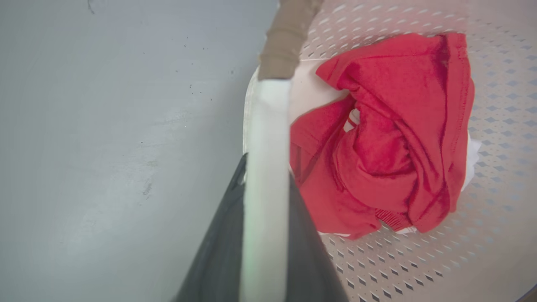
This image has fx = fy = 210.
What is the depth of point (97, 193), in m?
0.309
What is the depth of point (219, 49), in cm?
31.9
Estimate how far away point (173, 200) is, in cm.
32.4
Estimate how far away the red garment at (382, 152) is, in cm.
21.8
